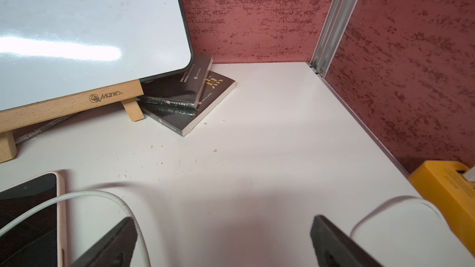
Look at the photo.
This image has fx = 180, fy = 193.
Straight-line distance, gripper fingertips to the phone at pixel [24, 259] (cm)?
about 18.8 centimetres

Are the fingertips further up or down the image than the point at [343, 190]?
down

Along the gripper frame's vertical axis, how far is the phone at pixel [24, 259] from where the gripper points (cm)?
8.0 centimetres down

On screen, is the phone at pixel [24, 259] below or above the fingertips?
below

